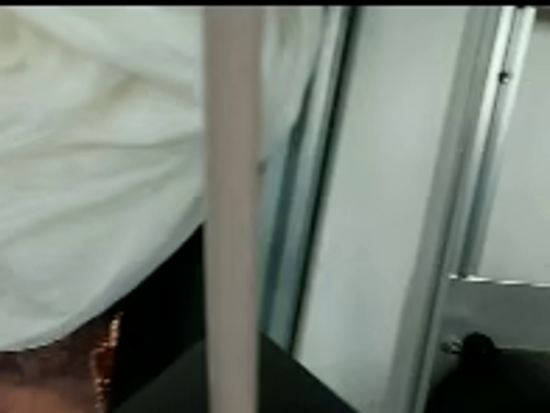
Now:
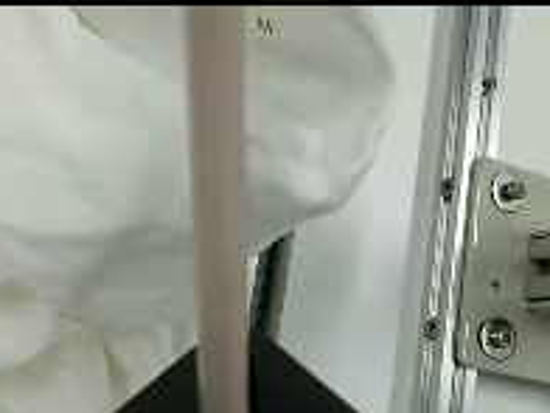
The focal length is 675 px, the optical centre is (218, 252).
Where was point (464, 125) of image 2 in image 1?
out of view
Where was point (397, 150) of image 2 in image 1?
out of view
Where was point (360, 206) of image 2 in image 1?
out of view
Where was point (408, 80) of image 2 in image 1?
out of view
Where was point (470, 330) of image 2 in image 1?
out of view
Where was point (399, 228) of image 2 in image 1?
out of view
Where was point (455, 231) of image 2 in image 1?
out of view
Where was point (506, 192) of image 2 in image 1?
out of view
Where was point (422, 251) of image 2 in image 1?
out of view
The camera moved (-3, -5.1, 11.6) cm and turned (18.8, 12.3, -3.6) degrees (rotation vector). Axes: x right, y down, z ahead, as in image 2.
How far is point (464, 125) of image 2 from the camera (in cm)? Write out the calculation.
Same point in image 1: out of view, so can't triangulate
Estimated depth ~ 32.9 cm
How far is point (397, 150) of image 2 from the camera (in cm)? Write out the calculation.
Same point in image 1: out of view, so can't triangulate
Estimated depth ~ 31.8 cm
